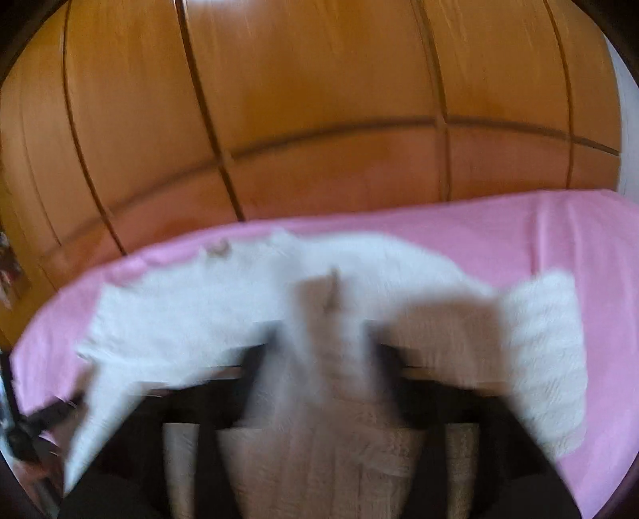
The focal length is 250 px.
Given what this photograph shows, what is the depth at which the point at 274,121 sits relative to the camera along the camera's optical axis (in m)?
0.33

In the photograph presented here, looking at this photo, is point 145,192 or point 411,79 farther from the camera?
point 145,192

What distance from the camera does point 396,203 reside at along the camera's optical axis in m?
0.40

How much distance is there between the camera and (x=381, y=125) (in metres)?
0.33

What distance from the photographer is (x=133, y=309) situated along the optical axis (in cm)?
25.6

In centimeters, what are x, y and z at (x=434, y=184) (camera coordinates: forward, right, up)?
(37.6, 20.1, 14.6)

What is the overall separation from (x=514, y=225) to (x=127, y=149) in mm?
693

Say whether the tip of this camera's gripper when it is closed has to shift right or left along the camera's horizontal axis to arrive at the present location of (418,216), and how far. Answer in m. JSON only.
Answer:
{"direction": "right", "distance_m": 0.161}

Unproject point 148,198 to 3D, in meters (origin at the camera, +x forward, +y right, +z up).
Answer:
(0.399, -0.344, 0.143)

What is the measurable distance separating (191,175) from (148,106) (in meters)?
0.17

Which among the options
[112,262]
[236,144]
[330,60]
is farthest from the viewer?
[112,262]

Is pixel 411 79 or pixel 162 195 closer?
pixel 411 79

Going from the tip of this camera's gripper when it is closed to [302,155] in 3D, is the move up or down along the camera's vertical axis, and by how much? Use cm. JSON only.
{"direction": "up", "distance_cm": 21.7}

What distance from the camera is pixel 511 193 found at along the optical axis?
0.36m

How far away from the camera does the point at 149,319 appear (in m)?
0.24

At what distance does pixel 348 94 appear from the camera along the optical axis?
300mm

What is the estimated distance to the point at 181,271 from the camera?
0.967 feet

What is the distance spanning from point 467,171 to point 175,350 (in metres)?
0.50

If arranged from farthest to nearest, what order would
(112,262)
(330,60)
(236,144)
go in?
(112,262), (236,144), (330,60)

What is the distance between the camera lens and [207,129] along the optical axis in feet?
1.08

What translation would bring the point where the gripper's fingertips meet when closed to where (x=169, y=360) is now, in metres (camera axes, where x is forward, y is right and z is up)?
(0.062, -0.141, -0.050)

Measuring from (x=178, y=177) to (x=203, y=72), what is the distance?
0.650ft

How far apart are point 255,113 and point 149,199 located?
0.28 meters

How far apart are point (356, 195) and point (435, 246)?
0.557 feet

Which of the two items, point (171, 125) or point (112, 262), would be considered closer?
point (171, 125)

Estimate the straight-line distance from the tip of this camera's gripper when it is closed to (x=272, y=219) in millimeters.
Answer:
339

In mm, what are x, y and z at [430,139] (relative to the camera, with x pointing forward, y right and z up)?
(331, 182, 209)
